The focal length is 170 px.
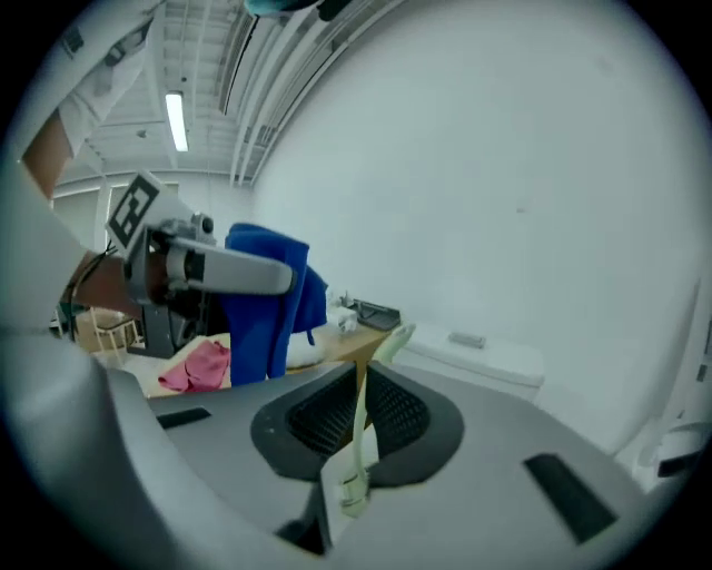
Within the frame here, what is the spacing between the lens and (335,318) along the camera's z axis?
2.200 feet

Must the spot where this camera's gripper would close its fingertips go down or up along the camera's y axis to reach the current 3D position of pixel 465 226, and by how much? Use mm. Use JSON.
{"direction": "up", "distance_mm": 224}

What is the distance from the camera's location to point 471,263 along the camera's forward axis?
46.2cm

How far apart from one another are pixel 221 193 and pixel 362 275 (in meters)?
4.186

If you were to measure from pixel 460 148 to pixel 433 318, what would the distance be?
0.605 m

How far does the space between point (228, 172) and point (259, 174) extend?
95.3 cm

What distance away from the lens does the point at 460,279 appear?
0.493m

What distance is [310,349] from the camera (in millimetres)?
428

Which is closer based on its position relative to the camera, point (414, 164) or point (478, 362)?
point (478, 362)

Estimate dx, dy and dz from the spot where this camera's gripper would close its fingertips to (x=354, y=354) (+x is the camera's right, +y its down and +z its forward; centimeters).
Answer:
(-0.5, 17.7, 39.0)

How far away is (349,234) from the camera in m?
0.869

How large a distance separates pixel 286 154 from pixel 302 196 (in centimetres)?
86.5

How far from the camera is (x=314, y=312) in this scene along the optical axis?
0.638 ft

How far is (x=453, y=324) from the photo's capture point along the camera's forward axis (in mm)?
517

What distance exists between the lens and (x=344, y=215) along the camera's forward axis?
0.893m

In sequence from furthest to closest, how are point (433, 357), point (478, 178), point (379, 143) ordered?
1. point (379, 143)
2. point (478, 178)
3. point (433, 357)

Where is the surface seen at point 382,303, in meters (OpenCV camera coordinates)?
(0.109, 0.102, 0.751)

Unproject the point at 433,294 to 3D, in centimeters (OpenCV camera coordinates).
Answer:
(26.8, 4.8, 56.5)

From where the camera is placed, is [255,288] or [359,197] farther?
[359,197]

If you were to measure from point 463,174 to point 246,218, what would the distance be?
13.706 feet

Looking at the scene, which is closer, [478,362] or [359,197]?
[478,362]

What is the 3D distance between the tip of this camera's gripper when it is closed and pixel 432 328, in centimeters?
40.6

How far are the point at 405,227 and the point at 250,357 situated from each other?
0.633 meters

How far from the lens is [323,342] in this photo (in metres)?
0.551

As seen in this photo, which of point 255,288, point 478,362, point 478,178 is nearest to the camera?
point 255,288

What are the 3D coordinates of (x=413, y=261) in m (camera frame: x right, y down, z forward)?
(0.210, -0.076, 0.616)

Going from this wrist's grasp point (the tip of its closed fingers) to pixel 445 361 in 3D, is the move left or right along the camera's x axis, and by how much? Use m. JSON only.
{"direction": "right", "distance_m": 0.201}
